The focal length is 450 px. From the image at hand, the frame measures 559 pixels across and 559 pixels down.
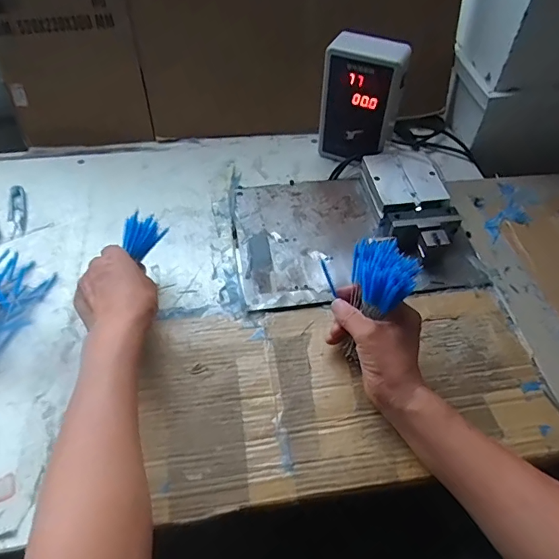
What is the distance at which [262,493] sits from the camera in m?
0.43

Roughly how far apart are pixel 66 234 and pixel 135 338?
32.7 centimetres

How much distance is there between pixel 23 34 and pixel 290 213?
1.672 feet

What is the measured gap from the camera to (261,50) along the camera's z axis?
763 millimetres

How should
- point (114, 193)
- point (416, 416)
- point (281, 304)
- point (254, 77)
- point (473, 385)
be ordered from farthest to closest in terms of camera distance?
point (254, 77)
point (114, 193)
point (281, 304)
point (473, 385)
point (416, 416)

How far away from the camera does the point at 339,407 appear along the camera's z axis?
0.48m

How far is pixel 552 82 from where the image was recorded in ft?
2.70

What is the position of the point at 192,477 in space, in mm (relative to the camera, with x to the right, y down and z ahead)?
(-84, 193, 439)

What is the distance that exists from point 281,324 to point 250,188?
0.827 ft

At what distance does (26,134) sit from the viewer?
30.82 inches

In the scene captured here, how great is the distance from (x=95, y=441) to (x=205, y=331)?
9.69 inches

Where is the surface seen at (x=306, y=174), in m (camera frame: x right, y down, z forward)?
(0.045, -0.173, 0.739)

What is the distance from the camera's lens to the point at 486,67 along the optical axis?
27.85 inches

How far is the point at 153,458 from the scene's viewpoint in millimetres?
446

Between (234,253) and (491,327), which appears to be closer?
(491,327)

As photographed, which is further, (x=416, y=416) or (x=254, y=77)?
(x=254, y=77)

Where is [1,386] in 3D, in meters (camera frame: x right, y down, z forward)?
(-0.310, 0.119, 0.502)

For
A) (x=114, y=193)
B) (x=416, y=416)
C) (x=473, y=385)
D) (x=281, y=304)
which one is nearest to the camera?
(x=416, y=416)

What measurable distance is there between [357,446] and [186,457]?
173mm

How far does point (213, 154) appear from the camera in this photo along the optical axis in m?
0.77

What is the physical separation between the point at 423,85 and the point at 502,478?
27.67 inches

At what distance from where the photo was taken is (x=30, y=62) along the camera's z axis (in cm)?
73.0

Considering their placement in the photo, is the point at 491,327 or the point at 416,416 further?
the point at 491,327
